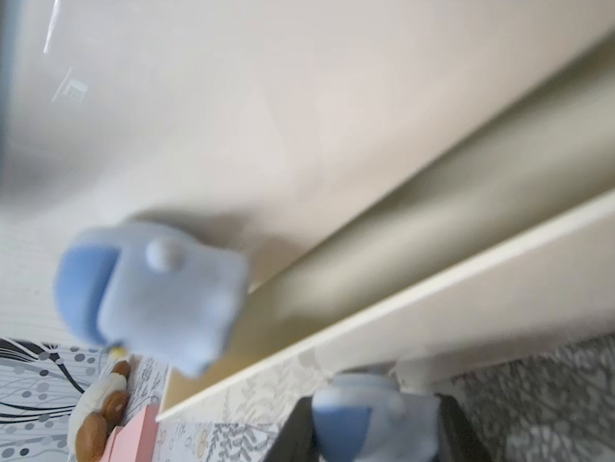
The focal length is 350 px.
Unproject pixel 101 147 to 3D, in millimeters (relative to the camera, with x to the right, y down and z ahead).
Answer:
(-31, -12, 61)

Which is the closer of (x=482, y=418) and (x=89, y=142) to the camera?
(x=89, y=142)

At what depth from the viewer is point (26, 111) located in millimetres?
58

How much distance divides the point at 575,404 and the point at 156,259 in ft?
0.303

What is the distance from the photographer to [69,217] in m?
0.076

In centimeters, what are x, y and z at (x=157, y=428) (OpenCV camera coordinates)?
(-11.4, 14.6, 31.6)

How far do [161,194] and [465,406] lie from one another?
3.61 inches

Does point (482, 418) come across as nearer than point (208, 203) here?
No

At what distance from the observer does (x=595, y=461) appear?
66 millimetres

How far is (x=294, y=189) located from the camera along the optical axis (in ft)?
0.210

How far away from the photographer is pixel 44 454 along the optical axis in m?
0.656

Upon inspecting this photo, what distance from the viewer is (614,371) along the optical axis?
67 millimetres

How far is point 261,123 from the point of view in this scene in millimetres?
55

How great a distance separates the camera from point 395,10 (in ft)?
0.132

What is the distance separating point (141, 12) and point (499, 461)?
0.364ft

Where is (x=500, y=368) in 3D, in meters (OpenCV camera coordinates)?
(0.053, 0.035, 0.089)

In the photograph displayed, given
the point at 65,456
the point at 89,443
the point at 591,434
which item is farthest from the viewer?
the point at 65,456

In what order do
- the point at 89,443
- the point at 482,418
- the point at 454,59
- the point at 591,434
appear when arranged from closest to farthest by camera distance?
the point at 454,59
the point at 591,434
the point at 482,418
the point at 89,443

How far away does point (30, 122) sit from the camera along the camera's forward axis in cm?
6.0

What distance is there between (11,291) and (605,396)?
14.3cm

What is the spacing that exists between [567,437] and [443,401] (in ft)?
0.093

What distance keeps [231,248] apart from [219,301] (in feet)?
0.048

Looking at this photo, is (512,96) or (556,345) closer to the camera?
(512,96)
